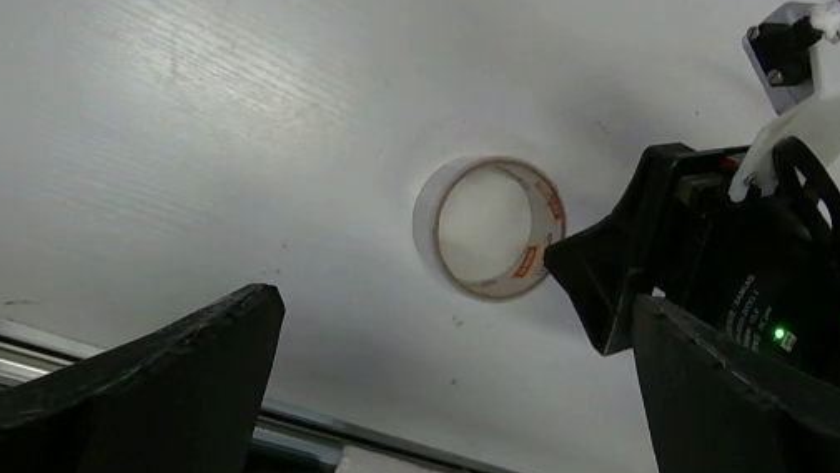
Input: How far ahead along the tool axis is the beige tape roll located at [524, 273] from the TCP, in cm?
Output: 15.6
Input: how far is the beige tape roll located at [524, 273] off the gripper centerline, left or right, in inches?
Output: right: 1.3
